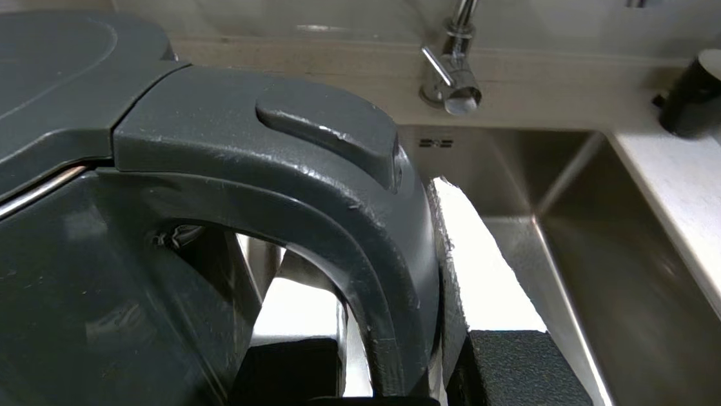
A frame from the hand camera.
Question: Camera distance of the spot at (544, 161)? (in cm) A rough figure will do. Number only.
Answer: 62

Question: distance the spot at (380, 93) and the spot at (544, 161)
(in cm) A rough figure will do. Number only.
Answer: 26

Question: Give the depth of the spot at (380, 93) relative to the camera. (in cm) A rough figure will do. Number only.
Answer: 57

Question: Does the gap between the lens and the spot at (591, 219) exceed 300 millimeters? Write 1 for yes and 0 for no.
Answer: 1

